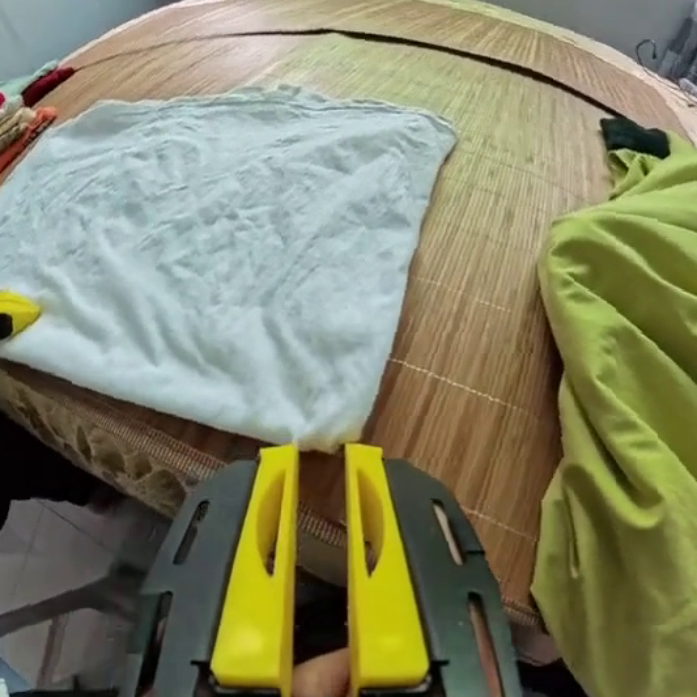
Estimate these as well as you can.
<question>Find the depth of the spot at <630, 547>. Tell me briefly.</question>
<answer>The spot at <630, 547> is at a depth of 11.9 cm.</answer>
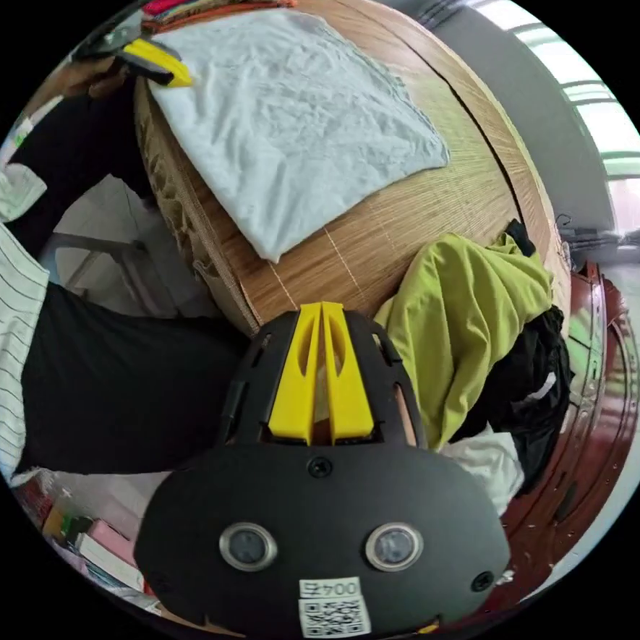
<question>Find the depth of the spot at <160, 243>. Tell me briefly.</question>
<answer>The spot at <160, 243> is at a depth of 55.7 cm.</answer>
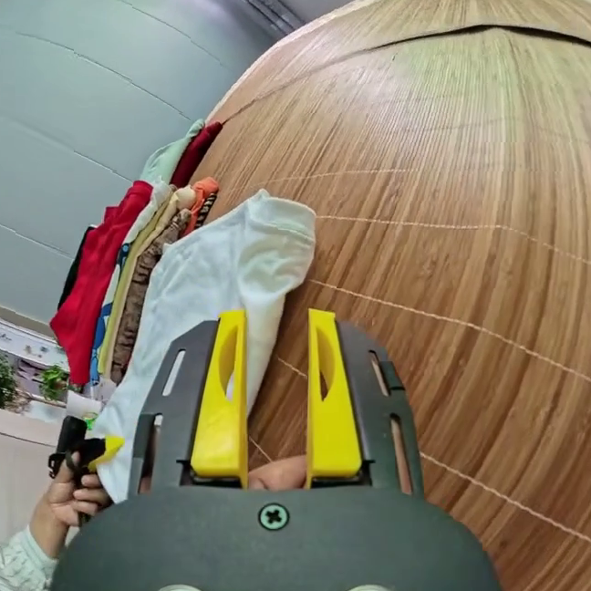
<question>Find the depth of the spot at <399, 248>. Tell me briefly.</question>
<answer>The spot at <399, 248> is at a depth of 16.1 cm.</answer>
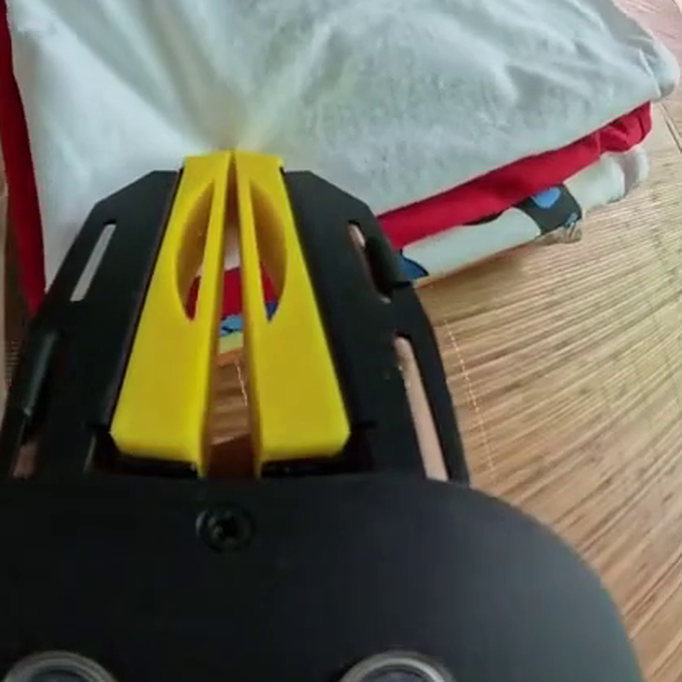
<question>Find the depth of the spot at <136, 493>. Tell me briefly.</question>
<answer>The spot at <136, 493> is at a depth of 5.5 cm.</answer>
